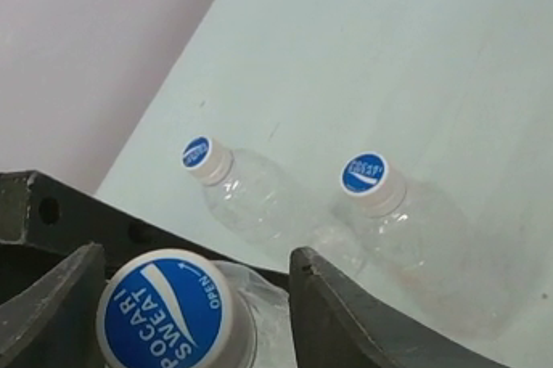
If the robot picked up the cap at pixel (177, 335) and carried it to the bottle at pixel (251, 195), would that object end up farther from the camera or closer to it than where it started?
farther
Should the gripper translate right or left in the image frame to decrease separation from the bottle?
right
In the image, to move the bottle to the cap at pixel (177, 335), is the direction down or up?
down
